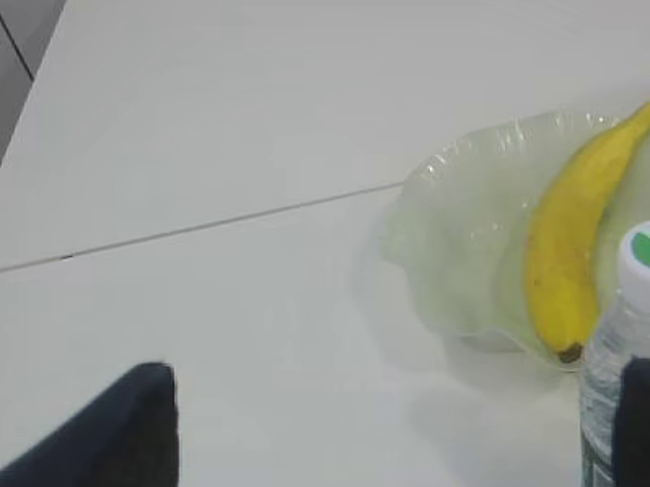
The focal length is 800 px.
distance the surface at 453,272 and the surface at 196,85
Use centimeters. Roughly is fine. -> 38
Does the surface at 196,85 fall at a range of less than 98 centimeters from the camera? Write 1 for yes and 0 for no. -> 1
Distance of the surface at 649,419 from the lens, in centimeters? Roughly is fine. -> 10
